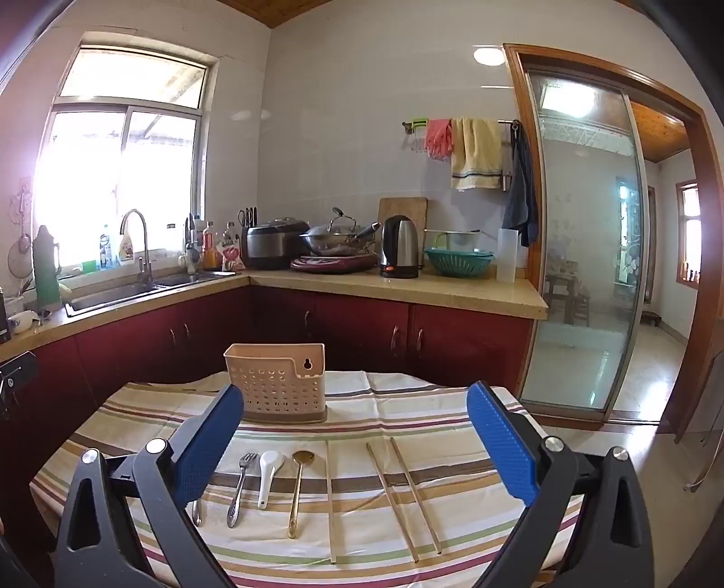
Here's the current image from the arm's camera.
**Question:** How far is it from the spot at pixel (x=216, y=282) over to the spot at pixel (x=406, y=535)?
(A) 60.2cm
(B) 181.0cm
(C) 34.8cm
(D) 104.4cm
**Answer:** (D) 104.4cm

**Question:** Distance, the spot at pixel (x=434, y=179) to the spot at pixel (x=210, y=400)?
(A) 232.1cm
(B) 128.1cm
**Answer:** (B) 128.1cm

**Question:** does the spot at pixel (x=434, y=179) exceed 50cm in distance from the camera
(A) Yes
(B) No
**Answer:** (A) Yes

**Question:** What's the camera depth reading for the spot at pixel (x=406, y=535)?
(A) 26.0cm
(B) 42.5cm
**Answer:** (A) 26.0cm

**Question:** What is the direct line distance between the spot at pixel (x=545, y=268) and the spot at pixel (x=181, y=462)?
(A) 301.2cm
(B) 74.3cm
(C) 149.6cm
(D) 36.9cm
**Answer:** (C) 149.6cm

**Question:** i need the depth for the spot at pixel (x=210, y=400)
(A) 18.0cm
(B) 31.4cm
(C) 54.8cm
**Answer:** (C) 54.8cm

**Question:** Is the spot at pixel (x=216, y=282) nearer than 70cm to the camera or not?
(A) No
(B) Yes
**Answer:** (A) No

